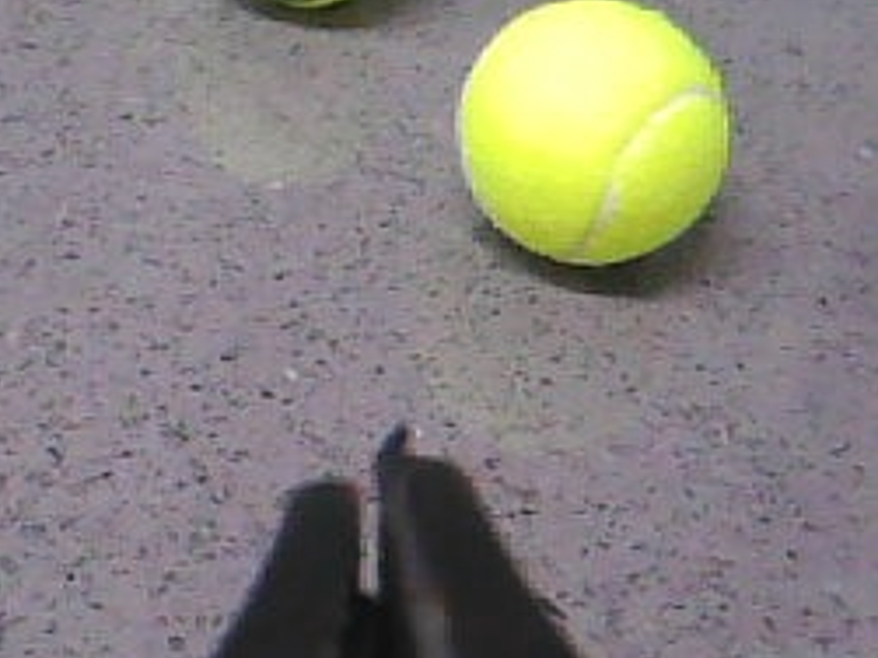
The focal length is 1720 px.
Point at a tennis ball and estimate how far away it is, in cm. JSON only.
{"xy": [596, 124], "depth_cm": 40.1}
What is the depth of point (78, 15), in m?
0.51
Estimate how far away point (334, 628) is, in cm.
9.1
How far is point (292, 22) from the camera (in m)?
0.53
